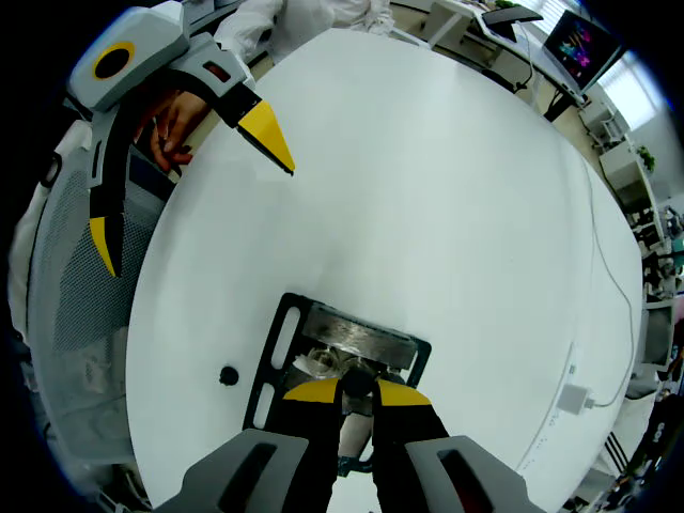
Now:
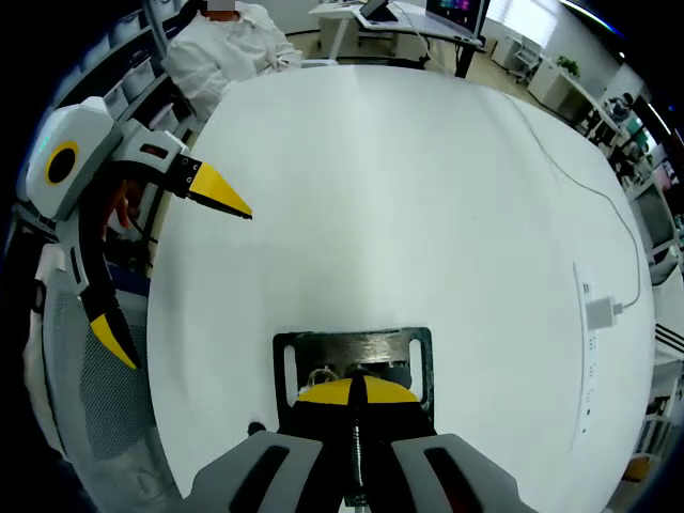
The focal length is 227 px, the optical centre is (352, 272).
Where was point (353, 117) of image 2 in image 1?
[435, 112]
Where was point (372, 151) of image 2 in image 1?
[442, 153]
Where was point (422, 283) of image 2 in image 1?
[441, 300]
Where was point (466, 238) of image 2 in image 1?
[494, 275]
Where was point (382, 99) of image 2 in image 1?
[467, 108]
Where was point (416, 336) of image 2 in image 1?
[419, 349]
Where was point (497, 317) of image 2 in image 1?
[490, 359]
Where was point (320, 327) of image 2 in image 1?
[332, 302]
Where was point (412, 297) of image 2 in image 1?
[426, 309]
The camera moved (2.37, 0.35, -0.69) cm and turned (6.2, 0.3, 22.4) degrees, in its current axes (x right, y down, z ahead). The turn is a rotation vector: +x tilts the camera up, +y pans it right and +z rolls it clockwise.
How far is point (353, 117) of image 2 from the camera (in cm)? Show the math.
In image 1: (435, 112)
Lens distortion: too large to triangulate
Depth ≈ 26.5 cm
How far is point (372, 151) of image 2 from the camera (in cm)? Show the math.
In image 1: (442, 153)
Lens distortion: too large to triangulate
Depth ≈ 24.5 cm
